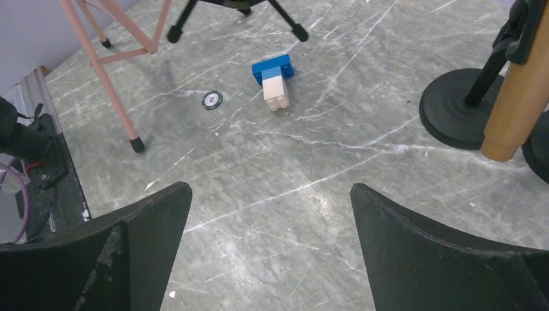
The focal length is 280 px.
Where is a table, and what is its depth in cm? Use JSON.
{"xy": [272, 194], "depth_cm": 39.6}
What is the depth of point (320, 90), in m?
0.445
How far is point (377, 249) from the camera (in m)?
0.110
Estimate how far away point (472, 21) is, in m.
0.416
